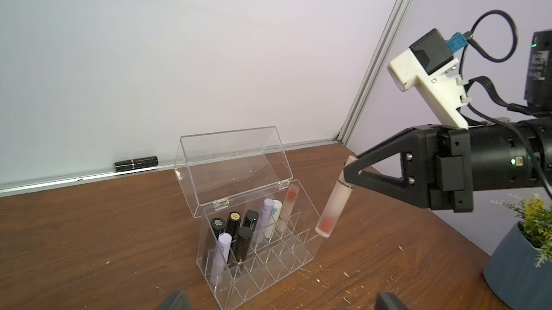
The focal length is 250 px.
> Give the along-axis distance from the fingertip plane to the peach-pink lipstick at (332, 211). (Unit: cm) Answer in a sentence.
The along-axis distance from the fingertips to the peach-pink lipstick at (332, 211) works out to 16.5 cm.
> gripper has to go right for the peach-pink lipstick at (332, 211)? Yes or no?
yes
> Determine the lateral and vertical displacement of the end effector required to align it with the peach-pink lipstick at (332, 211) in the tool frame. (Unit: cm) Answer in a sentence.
The alignment correction needed for the peach-pink lipstick at (332, 211) in the gripper's frame is 6.0 cm right and 9.6 cm down.
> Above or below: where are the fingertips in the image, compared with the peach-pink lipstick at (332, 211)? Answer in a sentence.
The fingertips appear below the peach-pink lipstick at (332, 211) in the image.
